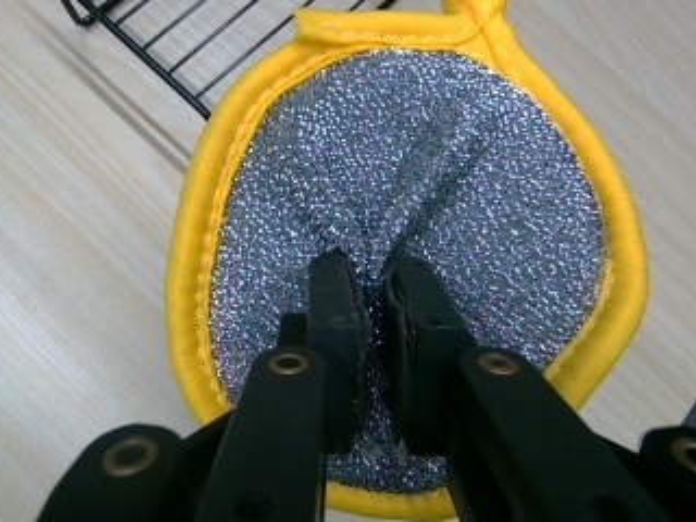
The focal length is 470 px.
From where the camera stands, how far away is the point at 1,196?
22.8 cm

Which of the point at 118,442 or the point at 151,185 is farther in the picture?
the point at 151,185

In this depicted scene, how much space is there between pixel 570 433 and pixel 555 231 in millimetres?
80

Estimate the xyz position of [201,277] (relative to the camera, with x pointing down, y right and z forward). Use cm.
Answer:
(0.4, -4.1, 13.0)

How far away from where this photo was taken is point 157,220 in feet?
0.784

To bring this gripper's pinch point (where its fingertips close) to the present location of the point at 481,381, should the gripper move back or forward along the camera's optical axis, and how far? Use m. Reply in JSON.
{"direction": "back", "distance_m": 0.044}

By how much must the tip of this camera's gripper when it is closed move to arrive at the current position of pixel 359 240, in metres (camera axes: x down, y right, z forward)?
(-0.012, 0.000, 0.010)

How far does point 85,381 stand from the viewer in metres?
0.219

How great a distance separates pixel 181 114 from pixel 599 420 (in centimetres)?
27.9

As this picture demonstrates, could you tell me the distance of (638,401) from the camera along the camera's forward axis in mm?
265

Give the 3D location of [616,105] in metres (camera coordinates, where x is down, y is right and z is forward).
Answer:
(-0.096, 0.165, 0.299)

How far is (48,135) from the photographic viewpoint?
23.7cm

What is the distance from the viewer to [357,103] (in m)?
0.128

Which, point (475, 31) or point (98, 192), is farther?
point (98, 192)

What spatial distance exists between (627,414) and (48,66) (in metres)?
0.364

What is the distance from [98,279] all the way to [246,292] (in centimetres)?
14.1

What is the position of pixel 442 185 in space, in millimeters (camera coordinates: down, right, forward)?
(-20, 25, 127)

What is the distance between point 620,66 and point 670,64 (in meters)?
0.035

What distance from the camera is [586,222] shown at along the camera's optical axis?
13.0 centimetres

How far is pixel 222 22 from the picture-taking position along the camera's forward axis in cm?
26.5

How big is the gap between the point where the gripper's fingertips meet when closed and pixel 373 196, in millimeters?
27

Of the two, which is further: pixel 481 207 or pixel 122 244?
pixel 122 244

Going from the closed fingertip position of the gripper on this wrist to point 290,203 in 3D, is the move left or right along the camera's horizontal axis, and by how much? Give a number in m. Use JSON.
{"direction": "left", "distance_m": 0.018}

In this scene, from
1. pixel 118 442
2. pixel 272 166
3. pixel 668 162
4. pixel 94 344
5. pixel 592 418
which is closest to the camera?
pixel 118 442

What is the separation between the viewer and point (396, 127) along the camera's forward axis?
0.129 metres

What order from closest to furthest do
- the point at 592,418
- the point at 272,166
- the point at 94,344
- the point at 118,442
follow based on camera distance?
the point at 118,442
the point at 272,166
the point at 94,344
the point at 592,418

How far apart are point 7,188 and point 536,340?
0.824 ft
